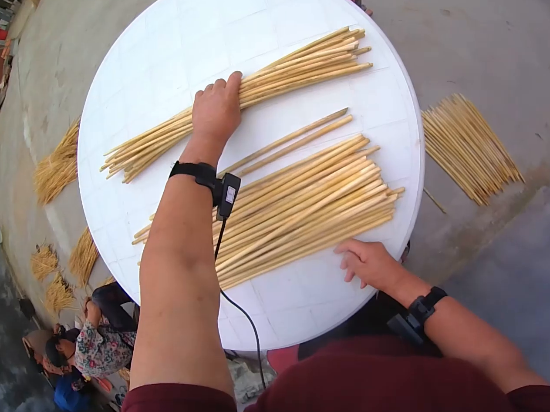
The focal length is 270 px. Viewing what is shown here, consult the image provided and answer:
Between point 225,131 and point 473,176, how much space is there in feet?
3.76

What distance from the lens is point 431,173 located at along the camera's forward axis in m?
1.10

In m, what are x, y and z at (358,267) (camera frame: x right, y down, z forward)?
(0.137, 0.105, 0.426)

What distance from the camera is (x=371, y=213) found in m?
0.42

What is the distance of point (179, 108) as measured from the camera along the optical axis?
0.52m

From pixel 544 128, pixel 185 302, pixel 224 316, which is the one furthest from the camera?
pixel 544 128

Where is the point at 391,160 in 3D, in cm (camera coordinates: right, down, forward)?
(19.8, -7.9, 42.6)

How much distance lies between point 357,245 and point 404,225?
0.10m

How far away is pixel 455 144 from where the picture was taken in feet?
3.25

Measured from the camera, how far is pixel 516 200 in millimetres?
969

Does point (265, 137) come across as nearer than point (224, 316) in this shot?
Yes

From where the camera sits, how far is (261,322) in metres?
0.57

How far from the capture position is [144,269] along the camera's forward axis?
27.1 cm

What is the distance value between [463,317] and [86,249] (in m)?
2.26

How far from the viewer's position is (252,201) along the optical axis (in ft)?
1.62

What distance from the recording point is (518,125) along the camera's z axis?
0.90 metres

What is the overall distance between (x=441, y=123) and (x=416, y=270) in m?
0.76

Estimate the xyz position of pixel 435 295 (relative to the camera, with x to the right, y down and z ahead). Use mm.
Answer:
(237, 141, 339)

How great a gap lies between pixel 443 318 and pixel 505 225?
114.7 cm

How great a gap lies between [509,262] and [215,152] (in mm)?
1071

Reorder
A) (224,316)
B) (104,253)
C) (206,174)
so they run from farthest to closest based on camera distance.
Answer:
(104,253) → (224,316) → (206,174)

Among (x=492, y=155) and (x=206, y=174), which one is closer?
(x=206, y=174)

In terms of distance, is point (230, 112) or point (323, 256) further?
point (323, 256)
